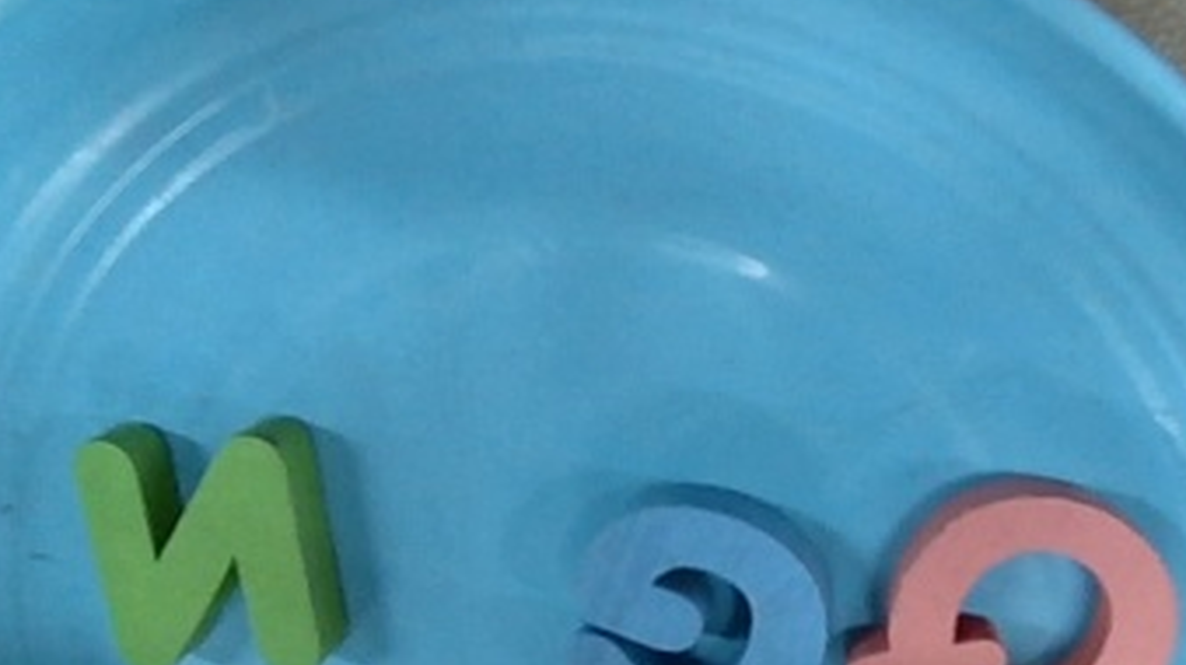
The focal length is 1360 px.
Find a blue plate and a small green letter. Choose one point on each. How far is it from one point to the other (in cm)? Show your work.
Blue plate: pixel (568, 162), depth ≈ 14.6 cm
Small green letter: pixel (257, 530), depth ≈ 16.3 cm
Offset across the image ≈ 5.6 cm
Depth offset = 16.3 - 14.6 = 1.7 cm
Straight-line distance = √(offset across the image² + depth offset²) = √(5.6² + 1.7²) = 5.9 cm
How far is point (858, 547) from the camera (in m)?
0.160
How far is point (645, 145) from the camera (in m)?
0.144
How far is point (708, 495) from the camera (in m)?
0.157
